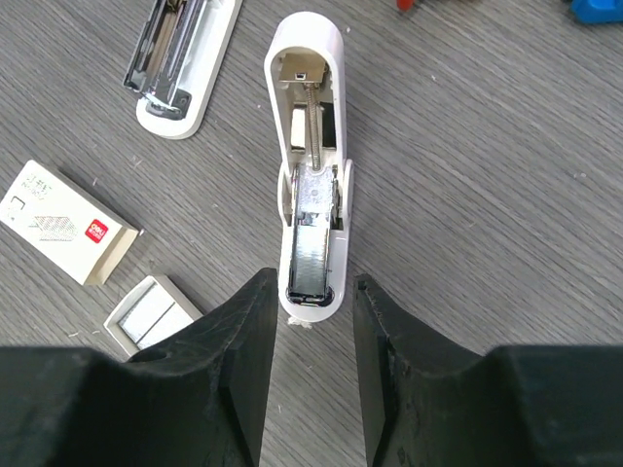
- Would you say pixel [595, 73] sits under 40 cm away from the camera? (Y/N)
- Y
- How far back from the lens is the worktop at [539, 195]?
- approx. 17.0 cm
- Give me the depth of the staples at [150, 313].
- approx. 18.1 cm
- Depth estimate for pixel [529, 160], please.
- approx. 17.2 cm
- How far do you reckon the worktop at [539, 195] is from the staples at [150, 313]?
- approx. 17.0 cm
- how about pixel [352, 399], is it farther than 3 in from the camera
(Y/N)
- Y
